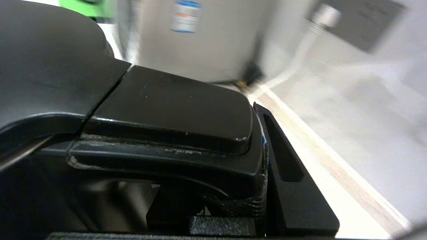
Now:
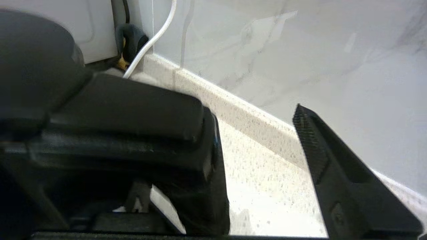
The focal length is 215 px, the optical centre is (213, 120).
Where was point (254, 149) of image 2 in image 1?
[312, 161]
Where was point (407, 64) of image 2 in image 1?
[408, 143]
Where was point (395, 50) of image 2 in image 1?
[404, 134]
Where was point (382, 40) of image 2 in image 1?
[399, 128]
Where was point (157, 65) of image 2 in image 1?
[265, 93]
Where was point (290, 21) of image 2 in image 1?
[356, 102]
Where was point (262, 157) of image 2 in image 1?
[316, 167]
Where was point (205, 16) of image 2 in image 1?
[308, 80]
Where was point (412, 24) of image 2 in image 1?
[413, 126]
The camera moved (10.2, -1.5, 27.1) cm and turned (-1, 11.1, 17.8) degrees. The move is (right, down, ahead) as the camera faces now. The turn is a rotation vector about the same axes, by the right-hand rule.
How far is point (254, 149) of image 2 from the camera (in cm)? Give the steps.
In image 1: (312, 161)
Lens distortion: small
Without the rotation = (312, 161) rotated by (1, -11.1, -17.8) degrees = (272, 131)
Shift in x = 272 - 254 = 18 px
Pixels from centre = 272 - 213 = 59 px
Depth = (focal length · move right - pixels from centre · move ahead) / shift = (215 · 10.2 - 59 · 27.1) / 18 = (2193 - 1598.9) / 18 = 594.1 / 18 = 33.0 cm
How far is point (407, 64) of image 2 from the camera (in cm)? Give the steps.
In image 1: (408, 143)
Lens distortion: small
Without the rotation = (408, 143) rotated by (1, -11.1, -17.8) degrees = (341, 90)
Shift in x = 341 - 407 = -66 px
Pixels from centre = 341 - 213 = 128 px
Depth = (focal length · move right - pixels from centre · move ahead) / shift = (215 · 10.2 - 128 · 27.1) / (-66) = (2193 - 3468.8) / (-66) = -1275.8 / (-66) = 19.3 cm
